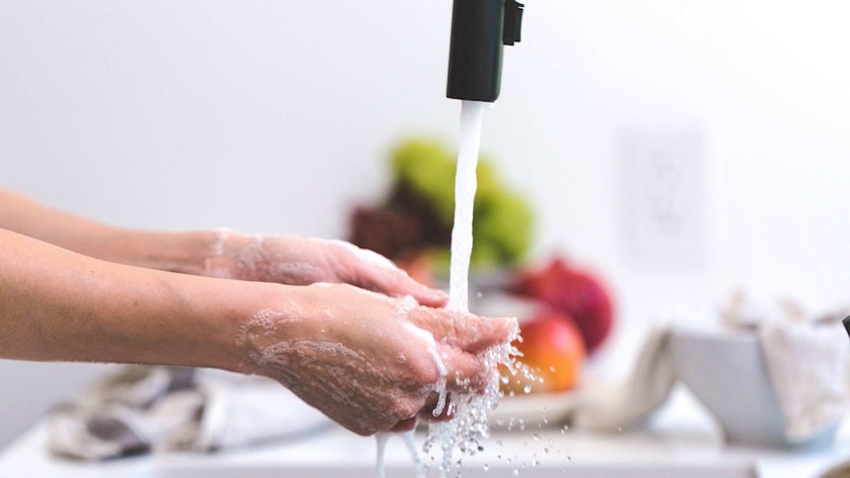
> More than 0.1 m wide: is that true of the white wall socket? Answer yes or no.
No
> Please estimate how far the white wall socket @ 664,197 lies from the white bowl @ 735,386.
0.33 m
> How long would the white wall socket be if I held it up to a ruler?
0.13 m
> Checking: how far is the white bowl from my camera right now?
1.07 m
